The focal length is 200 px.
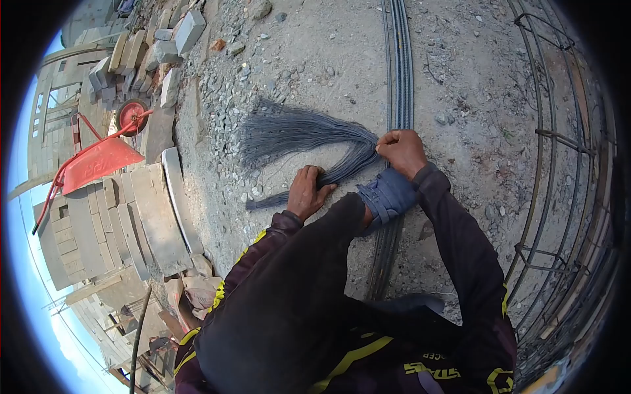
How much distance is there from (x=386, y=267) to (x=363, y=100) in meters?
0.446

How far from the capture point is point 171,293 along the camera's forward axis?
972 millimetres

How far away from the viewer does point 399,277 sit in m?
0.549

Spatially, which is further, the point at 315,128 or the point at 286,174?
the point at 286,174

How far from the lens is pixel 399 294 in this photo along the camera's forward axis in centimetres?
56.1

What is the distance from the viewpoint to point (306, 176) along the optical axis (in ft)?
1.538

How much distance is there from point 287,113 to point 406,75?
33.1 centimetres

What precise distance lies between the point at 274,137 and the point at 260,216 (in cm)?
28.2

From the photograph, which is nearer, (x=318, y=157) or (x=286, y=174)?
(x=318, y=157)

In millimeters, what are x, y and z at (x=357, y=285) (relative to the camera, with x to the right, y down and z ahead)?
(127, 268, 609)

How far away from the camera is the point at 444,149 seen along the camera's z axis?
0.398 m

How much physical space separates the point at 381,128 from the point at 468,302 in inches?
15.82

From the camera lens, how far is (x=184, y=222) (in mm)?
877

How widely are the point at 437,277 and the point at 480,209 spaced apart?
23.9 cm

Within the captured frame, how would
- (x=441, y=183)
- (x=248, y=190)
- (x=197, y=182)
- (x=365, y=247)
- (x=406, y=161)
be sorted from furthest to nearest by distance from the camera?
(x=197, y=182) > (x=248, y=190) > (x=365, y=247) > (x=406, y=161) > (x=441, y=183)

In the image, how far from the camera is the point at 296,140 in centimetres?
52.2

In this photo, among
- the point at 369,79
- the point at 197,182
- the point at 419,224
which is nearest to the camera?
the point at 369,79

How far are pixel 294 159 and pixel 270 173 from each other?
103mm

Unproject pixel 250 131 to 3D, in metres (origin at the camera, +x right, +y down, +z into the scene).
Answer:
(-0.220, -0.231, 0.603)

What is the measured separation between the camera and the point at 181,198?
2.784 feet

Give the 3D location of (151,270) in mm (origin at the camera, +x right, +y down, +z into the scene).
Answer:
(-2477, 1014, 2117)

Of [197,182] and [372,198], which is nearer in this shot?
[372,198]

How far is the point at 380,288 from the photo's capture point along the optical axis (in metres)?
0.552
